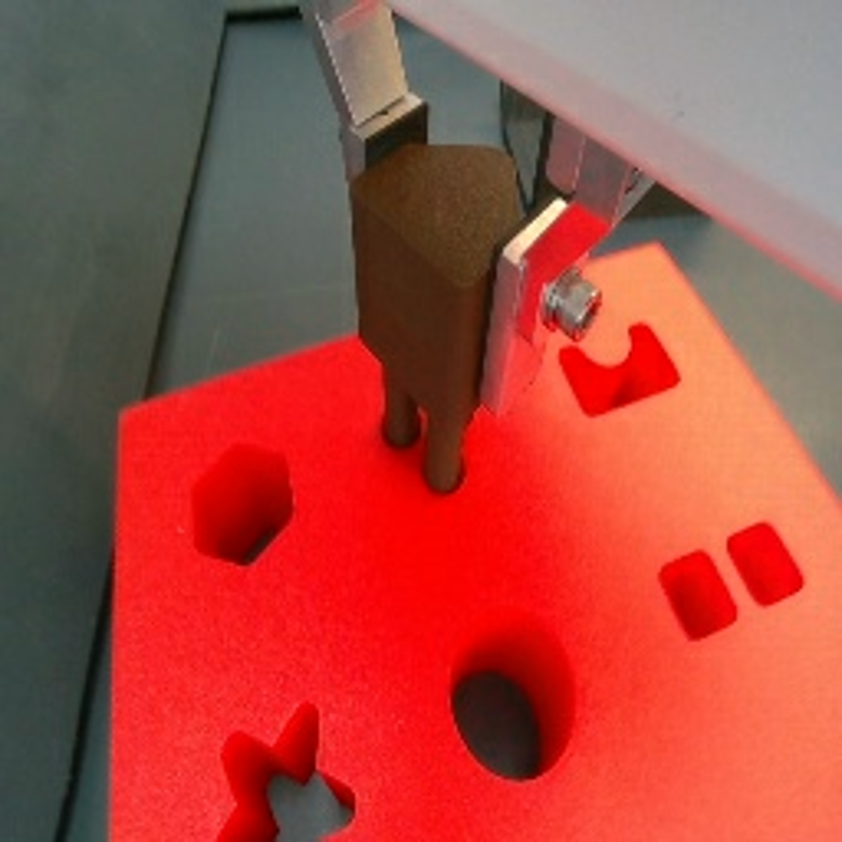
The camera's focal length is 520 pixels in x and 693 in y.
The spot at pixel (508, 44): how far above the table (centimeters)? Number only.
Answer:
16.2
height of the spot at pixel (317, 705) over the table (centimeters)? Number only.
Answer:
4.8
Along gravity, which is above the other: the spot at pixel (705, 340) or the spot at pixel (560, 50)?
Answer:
spot at pixel (560, 50)
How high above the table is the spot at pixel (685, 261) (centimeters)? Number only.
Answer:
0.0
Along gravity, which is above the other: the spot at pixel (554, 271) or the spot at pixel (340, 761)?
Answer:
spot at pixel (554, 271)
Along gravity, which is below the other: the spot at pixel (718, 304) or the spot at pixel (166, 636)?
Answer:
spot at pixel (718, 304)
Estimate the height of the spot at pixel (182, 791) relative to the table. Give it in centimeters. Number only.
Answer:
4.8
